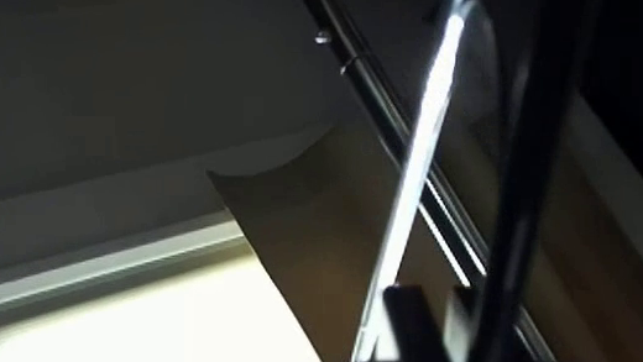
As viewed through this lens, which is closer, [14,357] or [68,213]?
[14,357]

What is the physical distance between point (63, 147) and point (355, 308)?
59.9 cm

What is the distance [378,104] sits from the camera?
0.592m

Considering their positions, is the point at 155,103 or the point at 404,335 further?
the point at 155,103

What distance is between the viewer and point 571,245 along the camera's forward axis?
1524 mm

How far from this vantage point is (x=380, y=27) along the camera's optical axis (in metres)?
1.968

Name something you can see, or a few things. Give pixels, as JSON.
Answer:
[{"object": "black hanger", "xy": [538, 159]}]

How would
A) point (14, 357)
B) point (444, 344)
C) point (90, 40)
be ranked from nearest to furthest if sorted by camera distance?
point (444, 344), point (14, 357), point (90, 40)

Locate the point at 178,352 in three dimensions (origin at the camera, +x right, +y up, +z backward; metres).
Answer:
(-0.217, -0.261, -1.348)

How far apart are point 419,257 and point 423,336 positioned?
1.222 metres

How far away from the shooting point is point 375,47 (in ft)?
6.306

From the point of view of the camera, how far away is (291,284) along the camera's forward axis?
1.376m

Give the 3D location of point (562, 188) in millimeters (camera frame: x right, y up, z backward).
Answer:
(415, -15, -1603)

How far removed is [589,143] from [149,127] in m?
0.791

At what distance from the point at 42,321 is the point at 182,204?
322 mm

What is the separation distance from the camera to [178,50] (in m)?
1.803

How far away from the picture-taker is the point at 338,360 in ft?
4.318

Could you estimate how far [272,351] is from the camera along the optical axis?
139.2 centimetres
